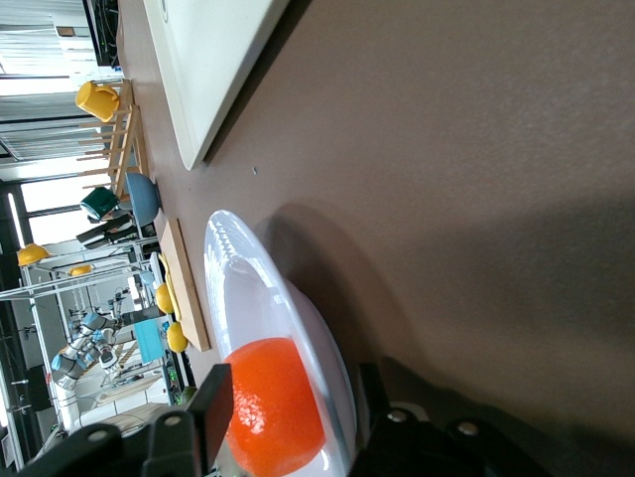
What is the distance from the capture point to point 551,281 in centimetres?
9.0

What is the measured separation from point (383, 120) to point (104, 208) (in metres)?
1.07

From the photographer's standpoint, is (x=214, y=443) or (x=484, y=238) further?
(x=214, y=443)

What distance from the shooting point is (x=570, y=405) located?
0.09m

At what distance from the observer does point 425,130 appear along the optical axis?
0.381 ft

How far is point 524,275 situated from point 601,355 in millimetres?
23

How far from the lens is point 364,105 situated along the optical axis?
0.460 feet

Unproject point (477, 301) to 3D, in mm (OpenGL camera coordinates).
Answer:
(46, -18, -112)

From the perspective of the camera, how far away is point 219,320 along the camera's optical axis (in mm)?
309

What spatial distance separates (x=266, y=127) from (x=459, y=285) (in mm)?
155

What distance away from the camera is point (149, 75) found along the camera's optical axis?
0.62 meters

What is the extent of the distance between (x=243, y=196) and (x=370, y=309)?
0.17 metres

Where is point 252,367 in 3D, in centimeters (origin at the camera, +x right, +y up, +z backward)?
(-3.4, -6.3, -19.1)

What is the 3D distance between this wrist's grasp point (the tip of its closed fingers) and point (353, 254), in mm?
59

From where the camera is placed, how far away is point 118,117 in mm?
960

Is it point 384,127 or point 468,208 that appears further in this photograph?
point 384,127

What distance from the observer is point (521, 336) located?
0.332 ft

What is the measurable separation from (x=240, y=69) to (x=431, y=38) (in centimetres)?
13.2

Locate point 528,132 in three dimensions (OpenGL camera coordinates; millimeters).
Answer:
(48, 25, -88)

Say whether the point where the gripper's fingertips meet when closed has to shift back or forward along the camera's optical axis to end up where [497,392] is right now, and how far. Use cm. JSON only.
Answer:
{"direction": "back", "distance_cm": 5.2}

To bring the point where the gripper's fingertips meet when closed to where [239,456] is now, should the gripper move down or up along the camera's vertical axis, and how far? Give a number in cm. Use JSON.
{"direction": "down", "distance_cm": 4.5}

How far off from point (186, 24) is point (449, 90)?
30.1 cm

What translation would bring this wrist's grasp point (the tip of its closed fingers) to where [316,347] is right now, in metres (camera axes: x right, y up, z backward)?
(0.009, 0.011, -0.011)

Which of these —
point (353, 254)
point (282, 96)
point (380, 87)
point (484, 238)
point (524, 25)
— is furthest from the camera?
point (282, 96)

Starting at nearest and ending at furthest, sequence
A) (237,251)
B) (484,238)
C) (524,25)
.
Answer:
1. (524,25)
2. (484,238)
3. (237,251)

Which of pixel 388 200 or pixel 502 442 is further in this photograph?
pixel 388 200

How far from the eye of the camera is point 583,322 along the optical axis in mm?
86
